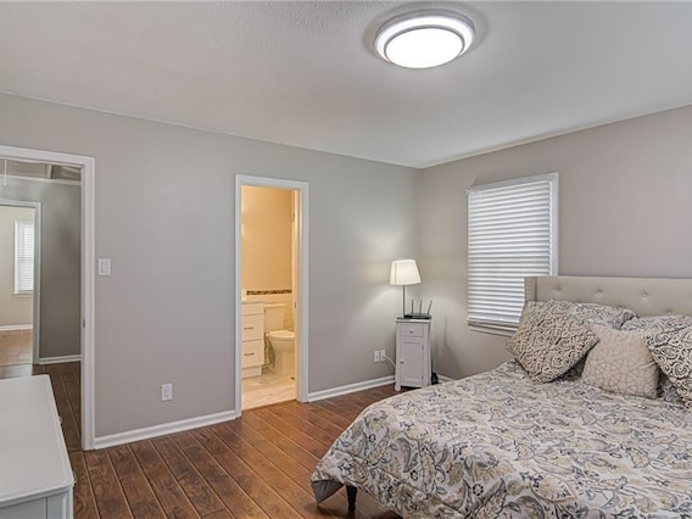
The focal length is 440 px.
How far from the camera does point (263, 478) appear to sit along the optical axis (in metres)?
2.70

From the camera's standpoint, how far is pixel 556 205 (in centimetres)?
377

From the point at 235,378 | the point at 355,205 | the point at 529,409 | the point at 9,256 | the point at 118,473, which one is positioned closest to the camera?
the point at 529,409

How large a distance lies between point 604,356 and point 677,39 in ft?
5.81

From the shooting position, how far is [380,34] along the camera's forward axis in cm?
203

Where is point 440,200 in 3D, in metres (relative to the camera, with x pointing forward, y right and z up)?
(4.84, 1.04, 0.65)

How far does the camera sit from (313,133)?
367cm

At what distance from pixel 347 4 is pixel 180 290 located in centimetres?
247

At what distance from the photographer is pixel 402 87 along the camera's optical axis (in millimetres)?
2709

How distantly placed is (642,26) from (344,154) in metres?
2.73

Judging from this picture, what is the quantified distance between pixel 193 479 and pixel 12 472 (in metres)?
1.88

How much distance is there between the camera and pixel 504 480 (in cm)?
167

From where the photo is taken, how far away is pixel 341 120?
333cm

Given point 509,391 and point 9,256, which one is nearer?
point 509,391

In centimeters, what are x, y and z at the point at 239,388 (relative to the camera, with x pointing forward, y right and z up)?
(374, -92, -111)

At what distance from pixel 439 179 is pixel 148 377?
3.48m

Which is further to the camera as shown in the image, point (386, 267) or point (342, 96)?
point (386, 267)

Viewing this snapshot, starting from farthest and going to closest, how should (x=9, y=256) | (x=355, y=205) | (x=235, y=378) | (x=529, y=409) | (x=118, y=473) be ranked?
(x=9, y=256)
(x=355, y=205)
(x=235, y=378)
(x=118, y=473)
(x=529, y=409)

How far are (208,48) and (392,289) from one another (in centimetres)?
325

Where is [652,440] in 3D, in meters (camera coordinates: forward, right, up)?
(1.94, 1.34, -0.79)

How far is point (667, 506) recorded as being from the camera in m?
1.41

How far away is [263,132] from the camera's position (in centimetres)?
361

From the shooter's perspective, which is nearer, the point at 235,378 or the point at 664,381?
the point at 664,381
